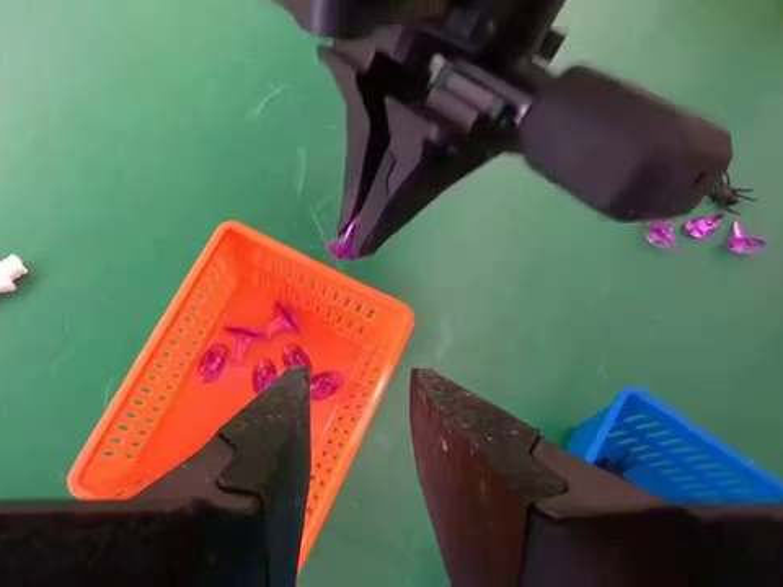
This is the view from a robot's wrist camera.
Operator: If the gripper's shell got scuffed by the black plastic spider at pixel (728, 196), which side, left or right in the camera's view, would the scuff least likely be on? Return JSON.
Robot: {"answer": "left"}
Operator: Which way should the black plastic spider at pixel (728, 196) be pushed to move it toward the nearest side edge of the photo, right or left? Return JSON.
Robot: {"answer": "right"}
